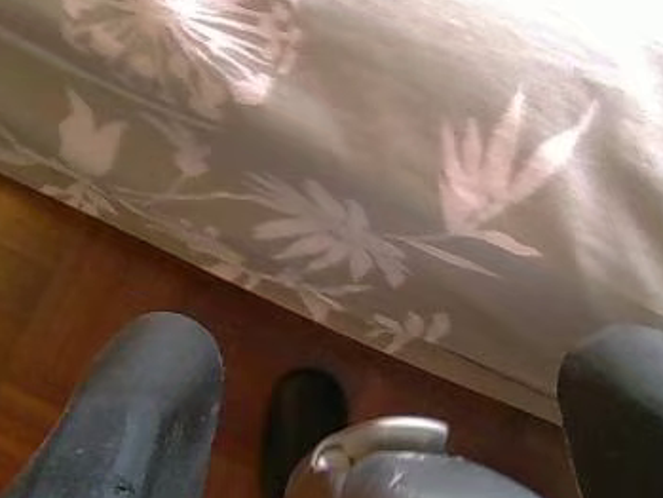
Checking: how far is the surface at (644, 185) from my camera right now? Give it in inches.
10.7 in.
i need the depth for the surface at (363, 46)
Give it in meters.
0.268 m.
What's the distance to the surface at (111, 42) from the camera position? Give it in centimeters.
28.1 cm.
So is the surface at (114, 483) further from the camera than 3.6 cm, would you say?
Yes.
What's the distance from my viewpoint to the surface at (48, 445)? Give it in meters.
0.068 m.
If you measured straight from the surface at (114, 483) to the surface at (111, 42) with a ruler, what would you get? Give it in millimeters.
245 mm.
